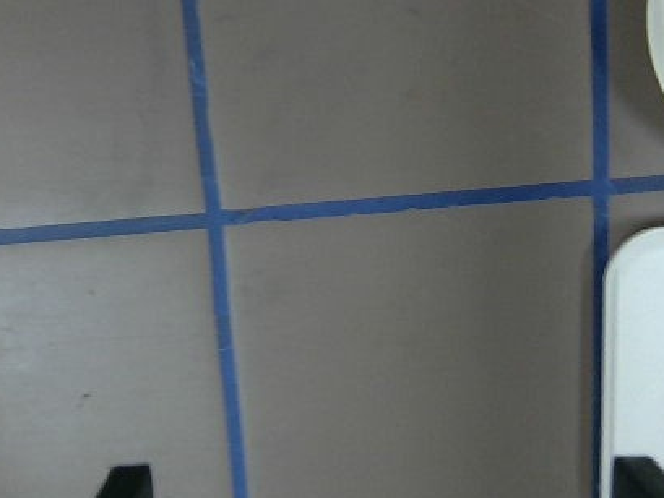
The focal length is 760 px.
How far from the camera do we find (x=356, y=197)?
0.467 meters

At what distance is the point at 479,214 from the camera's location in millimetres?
470

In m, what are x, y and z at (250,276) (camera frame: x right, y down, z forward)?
(-0.051, 0.017, 0.478)

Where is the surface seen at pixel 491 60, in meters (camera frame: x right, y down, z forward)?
(0.095, -0.113, 0.447)

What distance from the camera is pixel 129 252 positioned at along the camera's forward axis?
0.473 m

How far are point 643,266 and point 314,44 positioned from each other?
0.247 meters

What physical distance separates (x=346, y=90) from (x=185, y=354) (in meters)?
0.198

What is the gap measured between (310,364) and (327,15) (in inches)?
8.64

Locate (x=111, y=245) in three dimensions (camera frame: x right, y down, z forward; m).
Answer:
(-0.138, -0.002, 0.472)

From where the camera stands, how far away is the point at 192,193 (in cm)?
46.5

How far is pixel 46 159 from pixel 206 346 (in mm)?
154

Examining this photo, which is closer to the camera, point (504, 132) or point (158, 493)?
point (504, 132)

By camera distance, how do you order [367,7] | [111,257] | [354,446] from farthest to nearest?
[354,446]
[111,257]
[367,7]

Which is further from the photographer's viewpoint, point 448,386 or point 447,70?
point 448,386

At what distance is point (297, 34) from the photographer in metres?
0.442

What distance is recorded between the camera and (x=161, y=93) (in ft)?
1.473

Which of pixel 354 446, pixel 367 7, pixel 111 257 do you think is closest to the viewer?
pixel 367 7

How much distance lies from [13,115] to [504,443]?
0.375 meters

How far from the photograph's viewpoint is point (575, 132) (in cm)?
45.8

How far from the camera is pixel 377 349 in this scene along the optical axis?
0.491 m

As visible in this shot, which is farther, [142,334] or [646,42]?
[142,334]

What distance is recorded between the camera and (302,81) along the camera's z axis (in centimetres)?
44.9

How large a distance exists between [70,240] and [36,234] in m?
0.021
